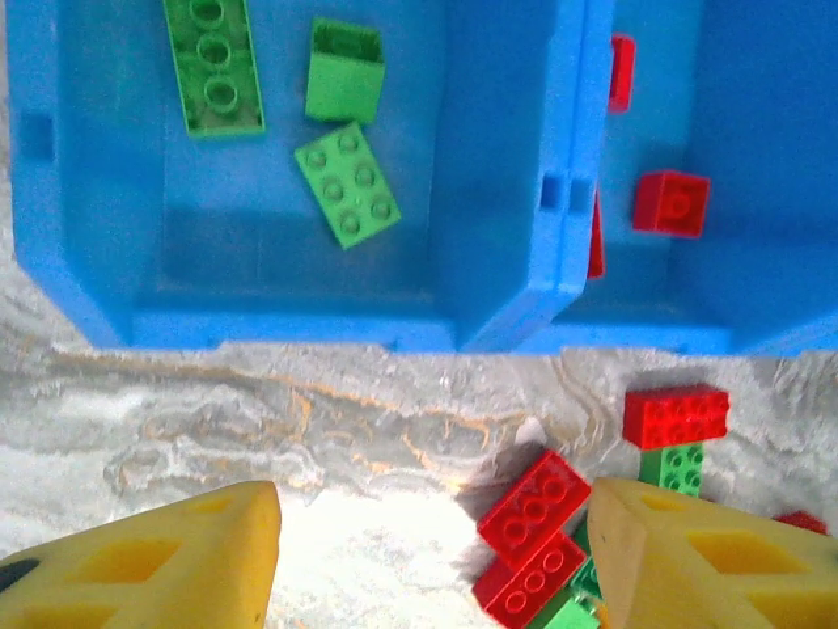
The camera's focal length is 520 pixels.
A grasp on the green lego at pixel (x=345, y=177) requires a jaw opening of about 0.031 m.
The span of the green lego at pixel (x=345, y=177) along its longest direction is 0.048 m.
